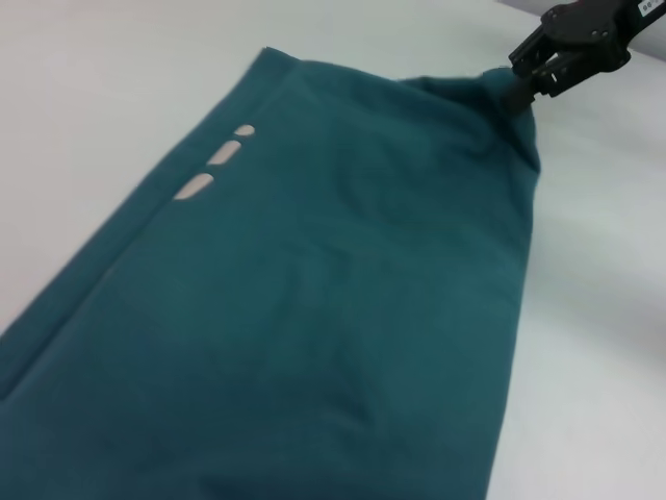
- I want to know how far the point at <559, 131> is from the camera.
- The point at <559, 131> sits about 22.7 inches away.
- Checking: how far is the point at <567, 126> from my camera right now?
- Its depth is about 23.1 inches.
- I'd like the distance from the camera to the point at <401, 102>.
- Approximately 20.3 inches.
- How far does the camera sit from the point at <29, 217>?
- Depth: 14.7 inches.
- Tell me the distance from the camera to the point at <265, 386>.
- I'd say 12.3 inches.
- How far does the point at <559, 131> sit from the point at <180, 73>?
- Roughly 13.3 inches.
